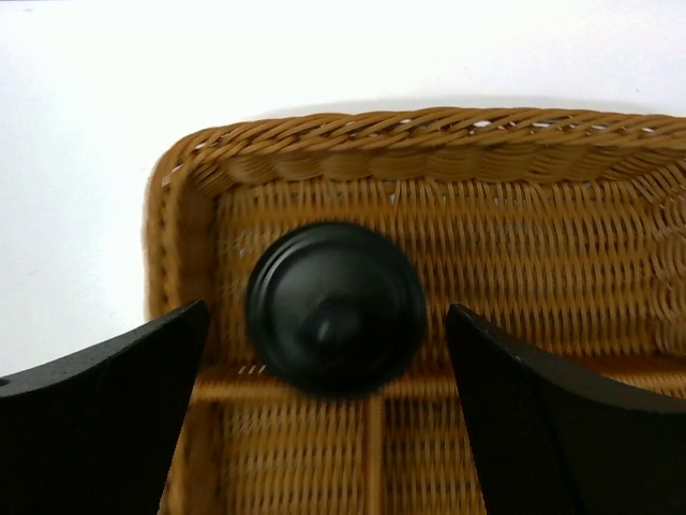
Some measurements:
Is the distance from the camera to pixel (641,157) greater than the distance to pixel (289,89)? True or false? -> False
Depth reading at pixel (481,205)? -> 246 mm
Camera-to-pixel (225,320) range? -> 244 mm
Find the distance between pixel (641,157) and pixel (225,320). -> 240 mm
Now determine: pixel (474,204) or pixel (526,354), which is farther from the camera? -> Pixel (474,204)
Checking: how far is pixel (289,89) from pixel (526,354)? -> 216 mm
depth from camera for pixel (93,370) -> 85 mm
